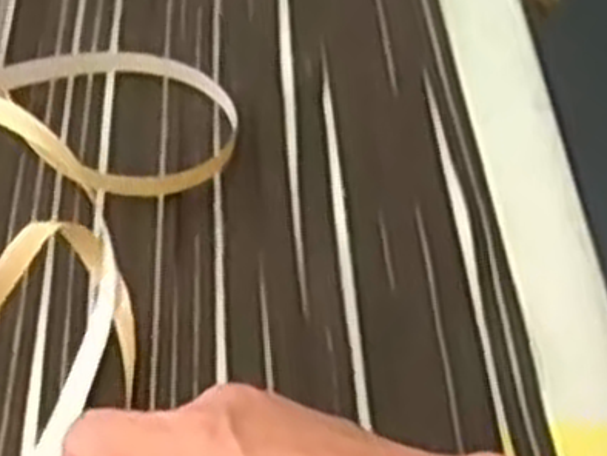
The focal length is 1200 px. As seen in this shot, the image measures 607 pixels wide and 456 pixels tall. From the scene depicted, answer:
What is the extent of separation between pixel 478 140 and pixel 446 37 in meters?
0.078

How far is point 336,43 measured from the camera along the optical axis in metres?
0.589

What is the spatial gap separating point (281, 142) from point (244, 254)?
72 millimetres

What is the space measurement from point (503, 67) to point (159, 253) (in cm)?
20.6

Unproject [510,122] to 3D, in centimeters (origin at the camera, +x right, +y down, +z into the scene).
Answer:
(9.5, -4.9, 55.8)

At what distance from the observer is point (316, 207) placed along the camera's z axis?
0.514 metres

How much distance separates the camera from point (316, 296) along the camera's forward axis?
477 mm

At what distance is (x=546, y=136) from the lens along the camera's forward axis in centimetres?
55.7

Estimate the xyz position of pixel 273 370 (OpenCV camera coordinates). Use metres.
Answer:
(-0.011, 0.053, 0.449)

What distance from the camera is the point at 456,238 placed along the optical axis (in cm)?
50.5

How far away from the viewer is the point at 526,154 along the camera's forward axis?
21.38 inches

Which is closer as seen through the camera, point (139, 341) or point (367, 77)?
point (139, 341)

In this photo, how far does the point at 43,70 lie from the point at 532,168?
8.86 inches

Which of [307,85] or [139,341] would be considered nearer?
[139,341]

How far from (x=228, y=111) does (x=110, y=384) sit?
0.521ft

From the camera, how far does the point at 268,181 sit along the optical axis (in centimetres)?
51.8

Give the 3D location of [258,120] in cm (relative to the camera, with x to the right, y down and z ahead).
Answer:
(-2.1, -4.9, 54.3)

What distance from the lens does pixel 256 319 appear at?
1.523ft

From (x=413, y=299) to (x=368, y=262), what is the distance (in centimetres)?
2.6

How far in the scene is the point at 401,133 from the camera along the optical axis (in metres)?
0.550
